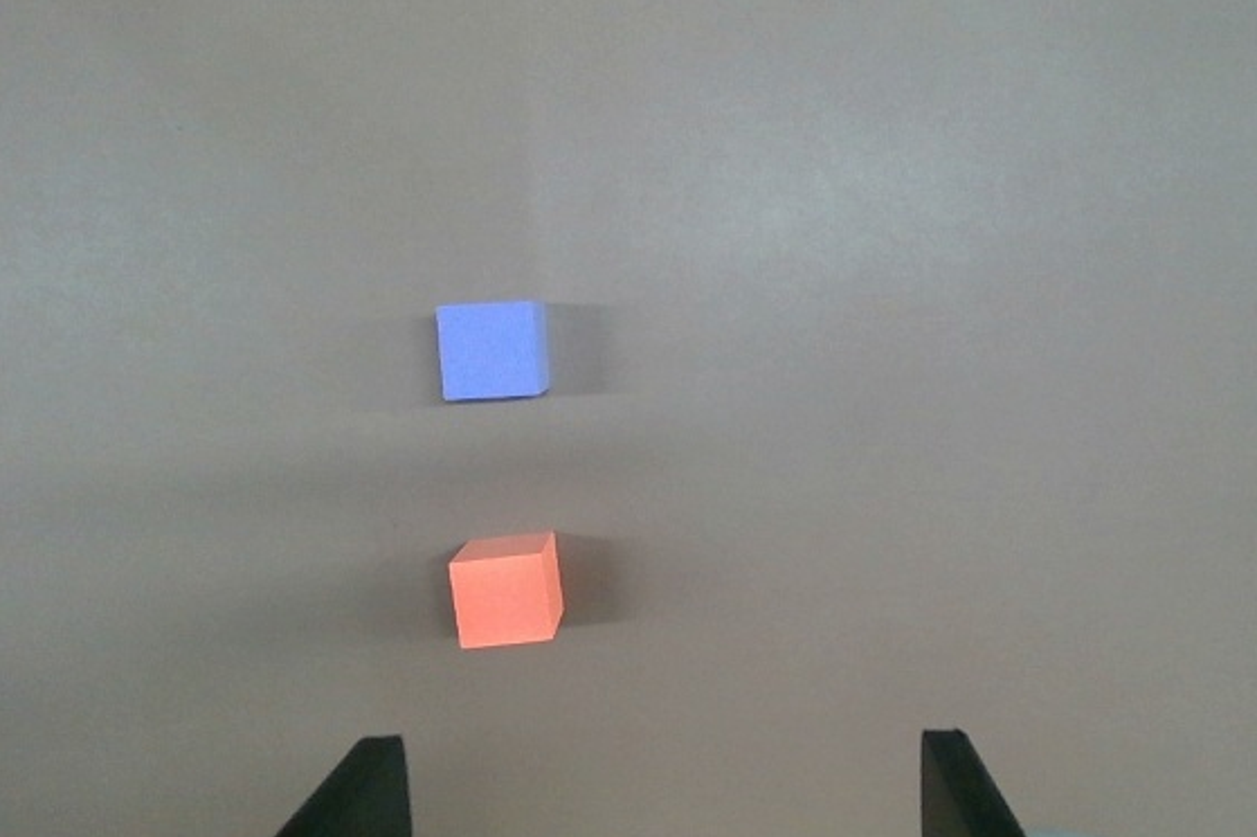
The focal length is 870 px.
For moving the orange block at pixel (504, 590) to the purple block at pixel (491, 352), state the direction in the image: up or down.
Answer:
Up
Is the purple block at pixel (491, 352) narrow enough to fit in a gripper that opens to 1.1 in? Answer yes or no.
Answer:
No
